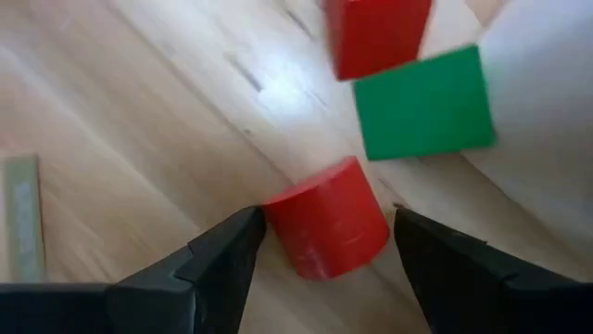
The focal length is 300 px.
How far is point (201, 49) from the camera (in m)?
0.101
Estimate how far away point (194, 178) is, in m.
0.104
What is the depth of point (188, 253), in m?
0.070
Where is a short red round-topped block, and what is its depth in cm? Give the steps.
Pixel: (326, 230)
Edges: (284, 249), (376, 200)
Apparent span = sqrt((376 - 284)**2 + (249 - 200)**2) = 104 px
Actual span ~ 3.5 cm
Distance from the camera = focal length * actual span / apparent span = 300 * 3.5 / 104 = 10.1 cm
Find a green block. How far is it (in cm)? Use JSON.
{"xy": [422, 102], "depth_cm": 9.5}
